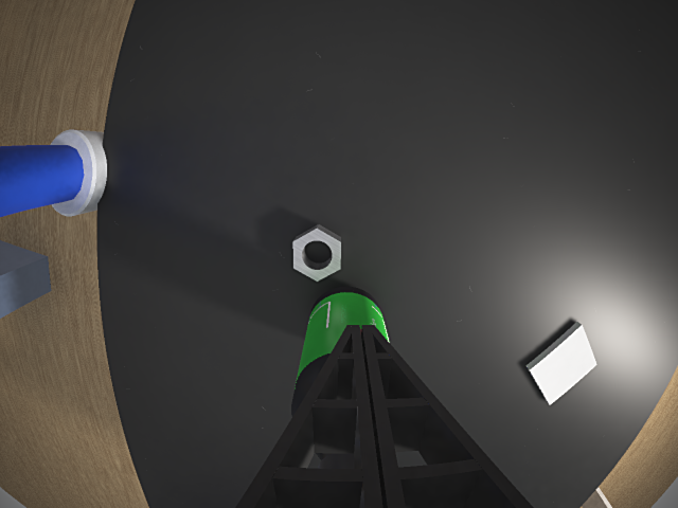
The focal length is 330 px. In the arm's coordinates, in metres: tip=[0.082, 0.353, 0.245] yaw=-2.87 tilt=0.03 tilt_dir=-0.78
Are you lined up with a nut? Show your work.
Nut: pixel (311, 266)
Spot straight below the gripper: (350, 249)
Offset right in the picture ≈ -0.032 m
Offset up in the picture ≈ -0.012 m
Picture right, in the arm's axes = (cos(yaw), sin(yaw)) = (cos(-2.87), sin(-2.87)) = (-0.963, -0.268)
Picture up, in the arm's axes = (-sin(yaw), cos(yaw)) = (0.268, -0.963)
Move = offset right × picture right + offset up × picture up = -0.032 × (-0.963, -0.268) + (-0.012) × (0.268, -0.963) = (0.028, 0.020) m
New position = tip + move = (0.082, 0.353) + (0.028, 0.020) = (0.110, 0.373) m
Length of the move = √(0.028² + 0.020²) = 0.034 m
Lined up (within 0.02 m)? 0.034 ≥ 0.02, so no
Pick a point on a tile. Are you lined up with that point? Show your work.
Tile: pixel (563, 363)
Spot straight below the gripper: (350, 249)
Offset right in the picture ≈ 0.251 m
Offset up in the picture ≈ -0.128 m
Picture right, in the arm's axes = (cos(yaw), sin(yaw)) = (cos(-2.87), sin(-2.87)) = (-0.963, -0.268)
Picture up, in the arm's axes = (-sin(yaw), cos(yaw)) = (0.268, -0.963)
Move = offset right × picture right + offset up × picture up = 0.251 × (-0.963, -0.268) + (-0.128) × (0.268, -0.963) = (-0.276, 0.056) m
New position = tip + move = (0.082, 0.353) + (-0.276, 0.056) = (-0.194, 0.409) m
Length of the move = √((-0.276)² + 0.056²) = 0.282 m
Lined up (within 0.02 m)? 0.282 ≥ 0.02, so no
